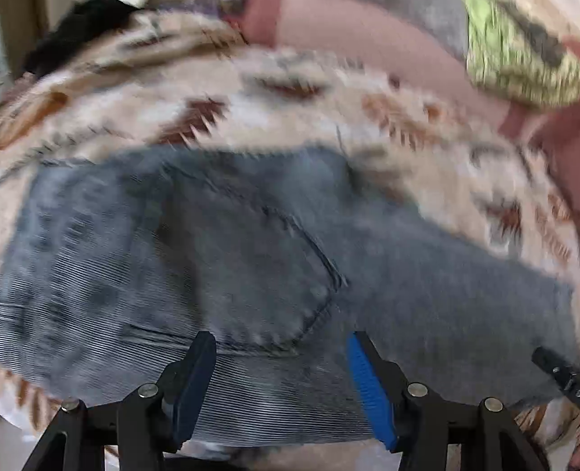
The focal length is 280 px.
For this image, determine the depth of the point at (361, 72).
About 50 cm
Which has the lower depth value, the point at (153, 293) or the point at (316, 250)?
The point at (153, 293)
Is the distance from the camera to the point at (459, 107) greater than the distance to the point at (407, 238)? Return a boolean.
True
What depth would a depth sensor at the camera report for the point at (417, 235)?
About 23 cm
